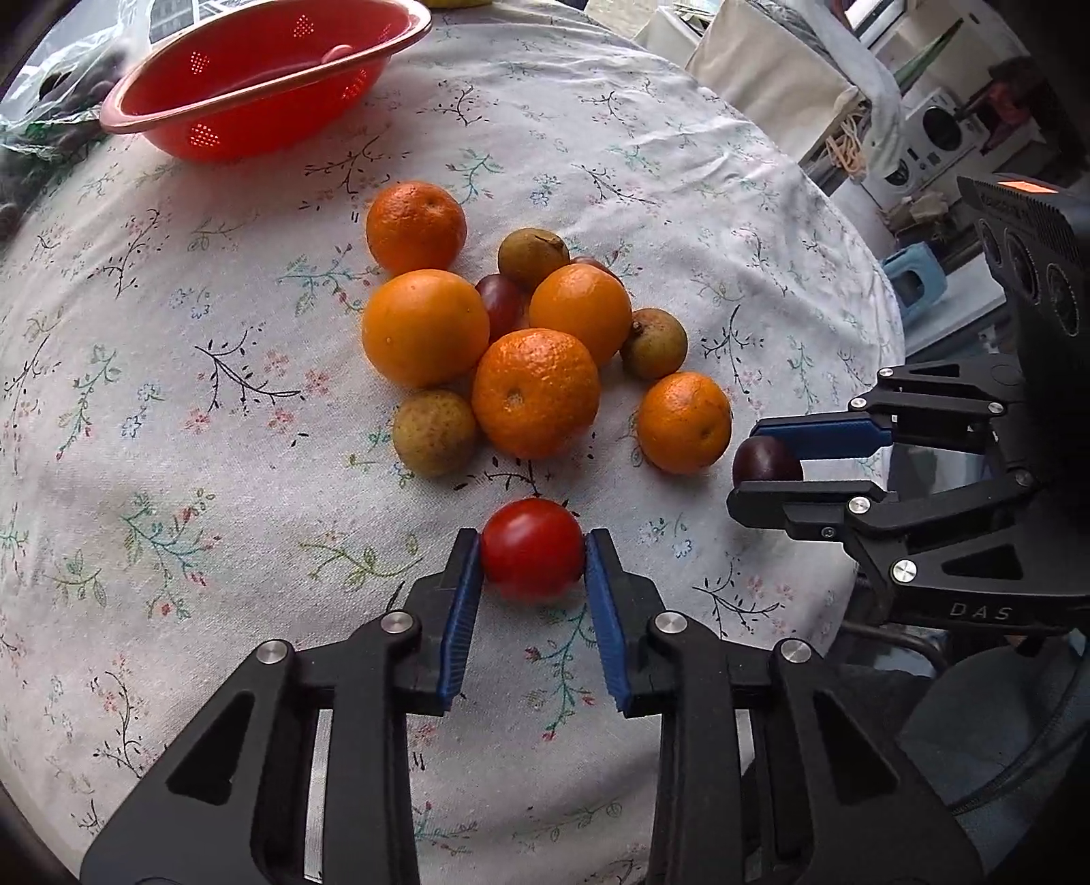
[request] If I poke the right side of the dark cherry at <762, 459>, as seen in the image, does it move closer to the red tomato at <531, 542>?
[reply] Yes.
[request] For a vector drawn from the red tomato at <531, 542> to the dark cherry at <762, 459> in image coordinates, does its horizontal component point right or left?
[reply] Right.
